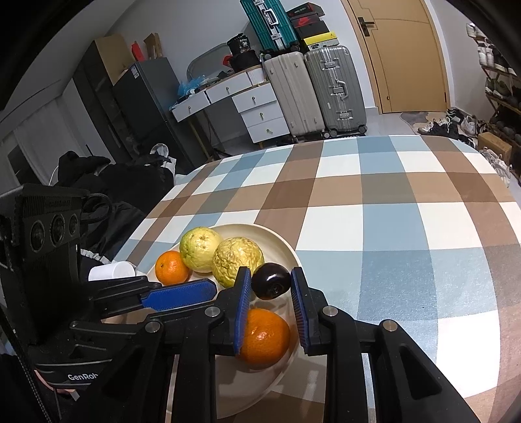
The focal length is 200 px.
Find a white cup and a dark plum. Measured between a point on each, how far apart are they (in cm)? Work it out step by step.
White cup: at (112, 270), depth ≈ 22.9 cm
Dark plum: at (272, 281), depth ≈ 11.6 cm
Difference in the image plane ≈ 24.2 cm
Depth difference = 22.9 − 11.6 = 11.3 cm
Distance = √(difference in the image plane² + depth difference²) = √(24.2² + 11.3²) = 26.7 cm
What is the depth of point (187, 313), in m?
0.10
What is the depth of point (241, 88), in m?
1.46
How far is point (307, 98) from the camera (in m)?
1.41
